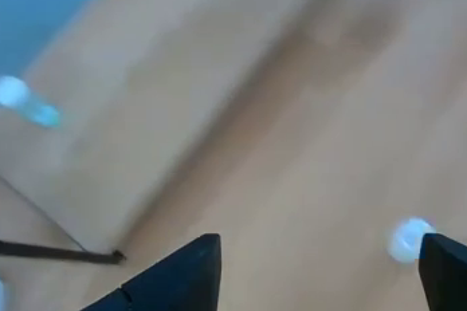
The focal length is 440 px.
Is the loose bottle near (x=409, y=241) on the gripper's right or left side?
Right.

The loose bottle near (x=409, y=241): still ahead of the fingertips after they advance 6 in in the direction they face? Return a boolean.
True

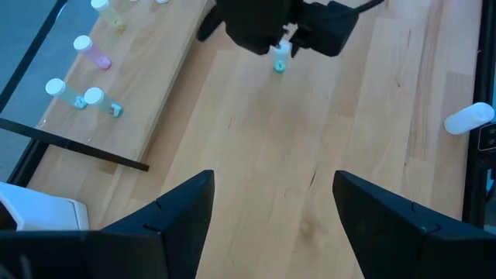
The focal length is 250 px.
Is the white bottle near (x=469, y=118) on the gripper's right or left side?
Right.

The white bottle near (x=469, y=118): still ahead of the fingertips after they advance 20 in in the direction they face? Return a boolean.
False

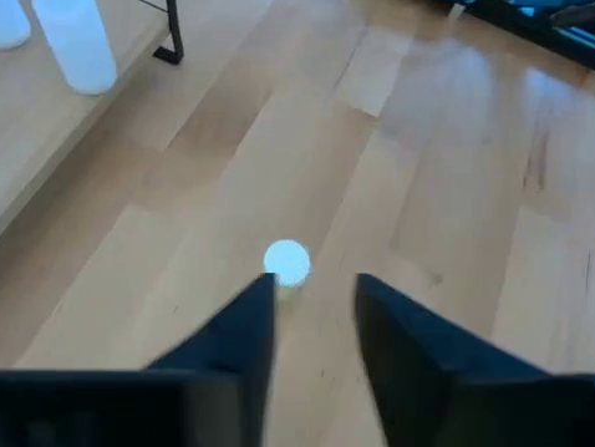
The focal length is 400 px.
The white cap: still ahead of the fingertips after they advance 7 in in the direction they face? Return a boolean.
False

